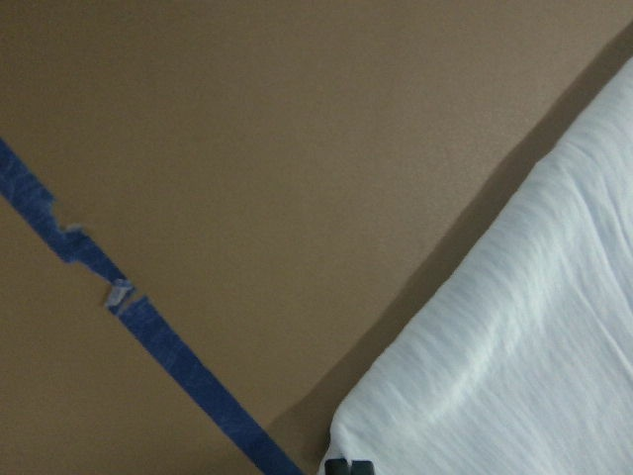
Give the range difference of point [545, 164] relative to point [80, 102]. Reply in plain English. Answer: 2.3 in behind.
What depth would a depth sensor at the camera report for point [459, 178]? Reply in plain English. Answer: Approximately 7.1 in.
How far does the camera sit from point [597, 90]? Reply in plain English. Answer: Around 7.8 in.
Find the distance between point [497, 86] and the camera. Reply in plain English. Answer: Point [497, 86] sits about 7.1 in away.
depth from camera for point [496, 258]
Reply in plain English. Answer: Approximately 7.4 in.
distance point [496, 258] and point [497, 86]
Reply in plain English. Answer: Estimated: 2.7 in.
If I'm looking through this camera, how far away is point [563, 156]? Reply in plain English. Answer: Depth: 7.6 in.
